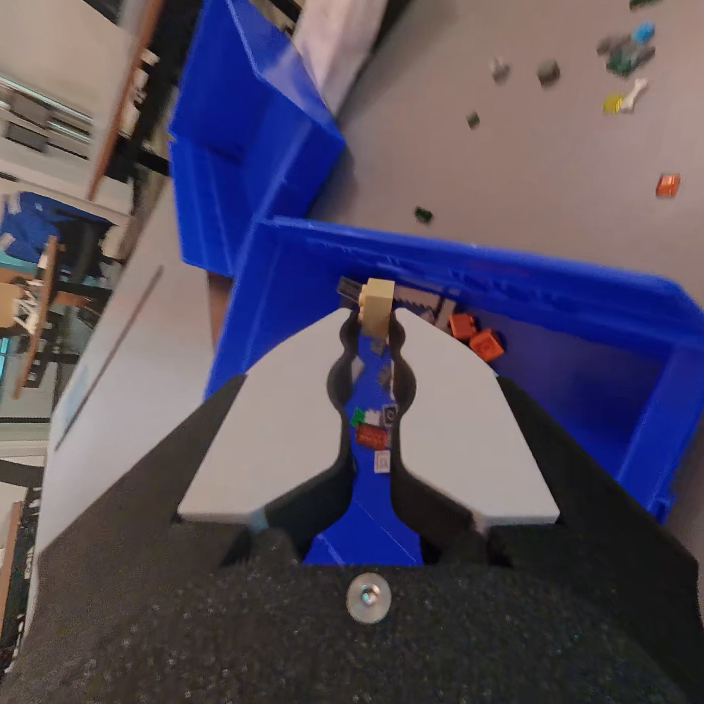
Prompt: Give the depth of the blue bin located at <652, 416> relative to the camera. Report lengths in cm.
Response: 13.9 cm

Prompt: Give the depth of the small tan brick located at <376, 306> relative to the camera. Report lengths in cm.
Response: 12.7 cm

Prompt: Give the depth of the point at <426, 7> relative to the camera. Report lengths in cm.
Response: 33.0 cm

Prompt: Give the depth of the grey table located at <556, 137> relative to the camera. Report lengths in cm.
Response: 22.7 cm

Prompt: Give the depth of the point at <4, 225> relative to the camera. Report lengths in cm.
Response: 337.3 cm

